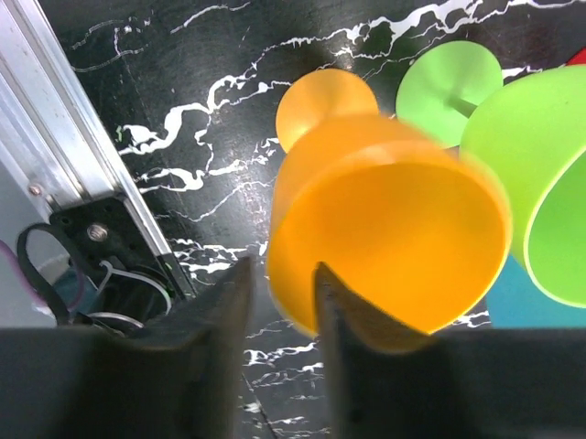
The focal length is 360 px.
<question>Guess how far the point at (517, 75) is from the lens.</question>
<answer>24.6 centimetres</answer>
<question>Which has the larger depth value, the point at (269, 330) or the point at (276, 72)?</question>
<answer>The point at (269, 330)</answer>
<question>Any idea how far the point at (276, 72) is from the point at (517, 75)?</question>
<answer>16.8 centimetres</answer>
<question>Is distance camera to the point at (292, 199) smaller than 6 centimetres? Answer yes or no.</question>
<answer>No</answer>
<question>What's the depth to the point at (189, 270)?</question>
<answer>32.9 centimetres</answer>
